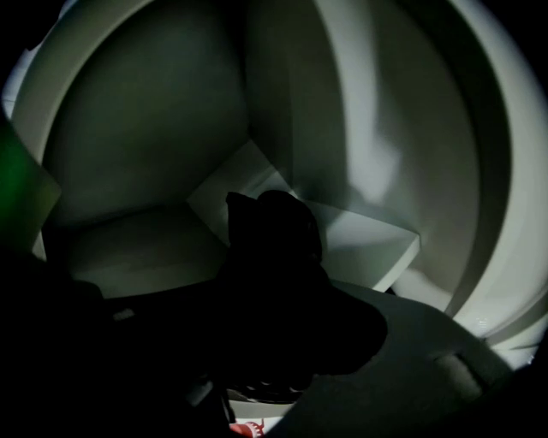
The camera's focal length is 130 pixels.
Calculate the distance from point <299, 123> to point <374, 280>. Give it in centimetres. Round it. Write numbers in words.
Sixteen centimetres.

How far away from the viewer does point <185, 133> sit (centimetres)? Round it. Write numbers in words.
Sixteen centimetres.

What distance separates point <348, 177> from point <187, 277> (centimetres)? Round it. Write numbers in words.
Twenty-eight centimetres.

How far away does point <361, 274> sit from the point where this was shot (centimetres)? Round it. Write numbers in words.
Nine centimetres.

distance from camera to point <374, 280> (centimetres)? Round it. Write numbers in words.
Eight centimetres.

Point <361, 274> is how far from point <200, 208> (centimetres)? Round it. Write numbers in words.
Forty-three centimetres.

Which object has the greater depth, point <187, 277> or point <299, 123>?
Point <187, 277>.

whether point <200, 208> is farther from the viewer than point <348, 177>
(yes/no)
Yes.

